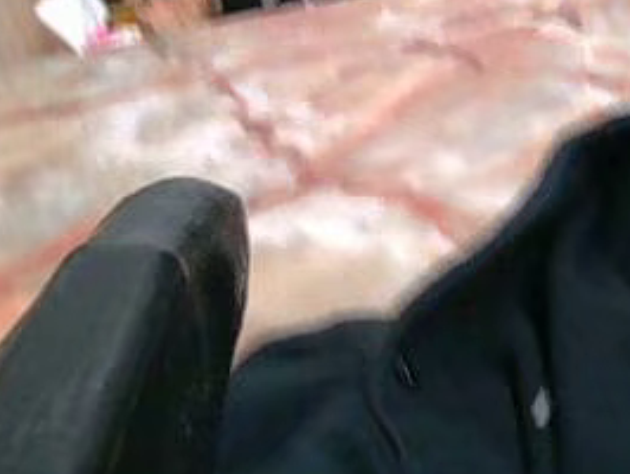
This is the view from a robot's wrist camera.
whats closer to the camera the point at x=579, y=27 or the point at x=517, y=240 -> the point at x=517, y=240
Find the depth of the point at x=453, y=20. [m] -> about 0.663 meters
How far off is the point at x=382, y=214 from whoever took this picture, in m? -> about 0.445 meters
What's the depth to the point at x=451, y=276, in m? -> about 0.193 meters
